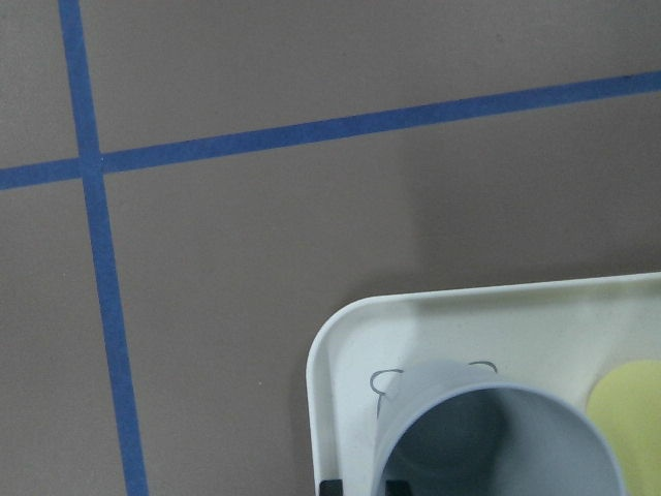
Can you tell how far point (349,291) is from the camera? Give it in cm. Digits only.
23.0
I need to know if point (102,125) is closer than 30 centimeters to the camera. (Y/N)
Y
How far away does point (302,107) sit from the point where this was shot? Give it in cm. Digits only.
23.3
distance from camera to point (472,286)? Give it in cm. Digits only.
23.2
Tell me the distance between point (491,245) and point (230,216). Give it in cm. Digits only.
12.6
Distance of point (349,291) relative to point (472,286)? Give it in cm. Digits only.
6.0
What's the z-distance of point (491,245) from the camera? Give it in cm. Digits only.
23.3
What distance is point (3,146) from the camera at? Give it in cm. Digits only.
22.9
